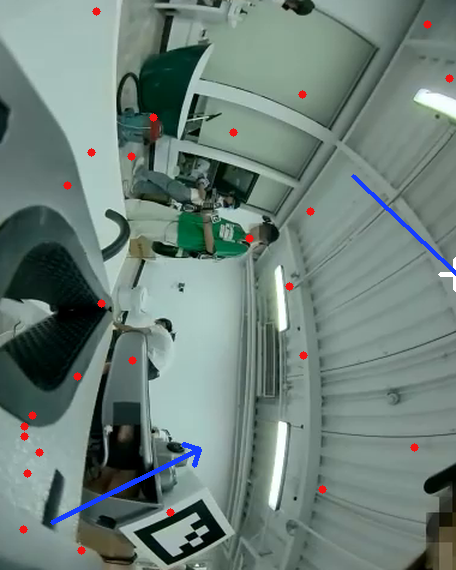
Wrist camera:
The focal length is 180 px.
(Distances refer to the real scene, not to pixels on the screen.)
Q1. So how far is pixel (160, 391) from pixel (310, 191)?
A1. Somewhere around 4.38 m.

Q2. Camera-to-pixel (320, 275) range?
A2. Roughly 2.69 m.

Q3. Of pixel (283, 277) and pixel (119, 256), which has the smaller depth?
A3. Closer: pixel (119, 256)

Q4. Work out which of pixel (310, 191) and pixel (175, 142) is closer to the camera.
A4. It looks like pixel (175, 142) is nearer.

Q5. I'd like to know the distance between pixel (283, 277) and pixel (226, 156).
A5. About 2.27 m, straight-line.

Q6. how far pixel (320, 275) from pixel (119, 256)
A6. About 2.68 m apart.

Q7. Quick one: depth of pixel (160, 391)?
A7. 2.69 m, roughly.

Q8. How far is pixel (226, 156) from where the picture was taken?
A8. I'd say 2.81 m.

